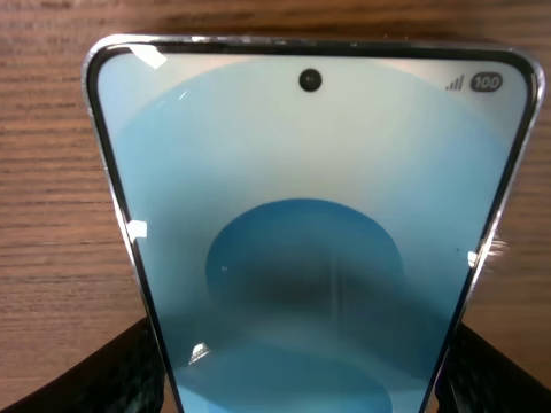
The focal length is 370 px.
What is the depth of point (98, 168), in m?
0.08
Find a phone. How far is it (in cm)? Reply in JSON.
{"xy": [312, 156], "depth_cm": 6.7}
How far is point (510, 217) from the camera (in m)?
0.09
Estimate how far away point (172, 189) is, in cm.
7.1
